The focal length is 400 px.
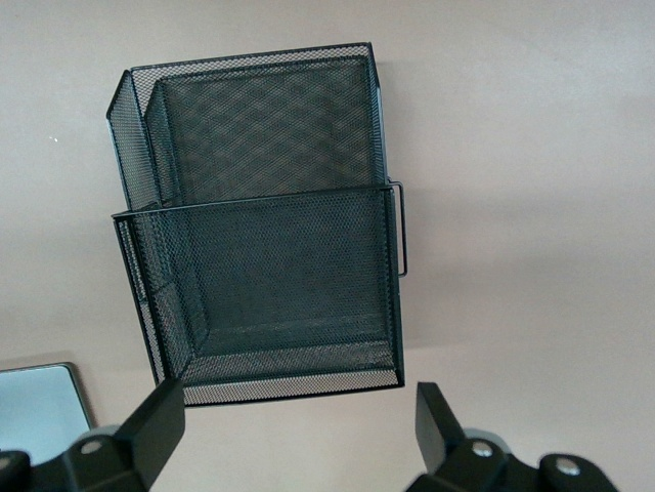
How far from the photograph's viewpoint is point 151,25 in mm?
443

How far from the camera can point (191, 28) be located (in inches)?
17.49

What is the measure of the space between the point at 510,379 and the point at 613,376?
0.488 ft

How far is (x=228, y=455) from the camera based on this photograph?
1.961ft

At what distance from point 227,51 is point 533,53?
352mm

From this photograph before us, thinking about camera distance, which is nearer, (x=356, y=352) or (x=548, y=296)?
(x=356, y=352)

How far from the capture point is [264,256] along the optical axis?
51.0 cm

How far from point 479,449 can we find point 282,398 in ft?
1.040

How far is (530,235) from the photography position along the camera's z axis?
1.665 feet

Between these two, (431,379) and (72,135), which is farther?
(431,379)

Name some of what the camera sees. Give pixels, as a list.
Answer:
- black mesh basket (267, 215)

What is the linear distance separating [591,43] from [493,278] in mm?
295

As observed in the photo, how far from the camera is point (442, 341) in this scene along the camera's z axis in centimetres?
54.8

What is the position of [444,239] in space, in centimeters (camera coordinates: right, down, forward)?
(14.7, -1.1, 50.9)

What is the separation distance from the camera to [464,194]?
49.3 cm

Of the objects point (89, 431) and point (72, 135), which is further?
point (89, 431)

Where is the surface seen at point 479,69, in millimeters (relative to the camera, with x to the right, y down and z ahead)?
(173, -207, 456)

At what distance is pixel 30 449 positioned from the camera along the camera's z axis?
586mm
